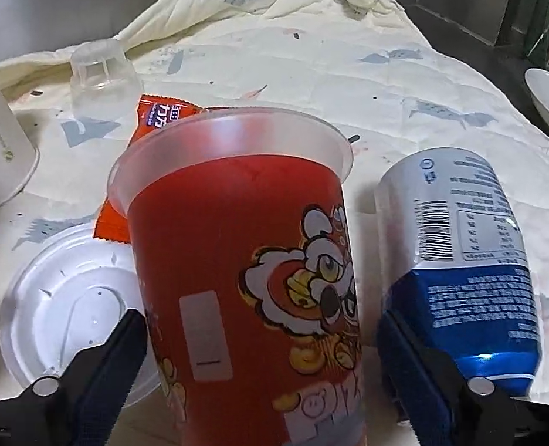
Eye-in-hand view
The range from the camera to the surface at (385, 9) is 38 cm.
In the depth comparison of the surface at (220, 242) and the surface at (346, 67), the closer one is the surface at (220, 242).
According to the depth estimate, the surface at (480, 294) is 11 cm from the camera.
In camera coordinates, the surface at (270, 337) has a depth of 8 cm.
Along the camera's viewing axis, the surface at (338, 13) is 40 cm out.
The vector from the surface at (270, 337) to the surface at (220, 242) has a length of 3 cm.
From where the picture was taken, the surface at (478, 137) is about 26 cm away.
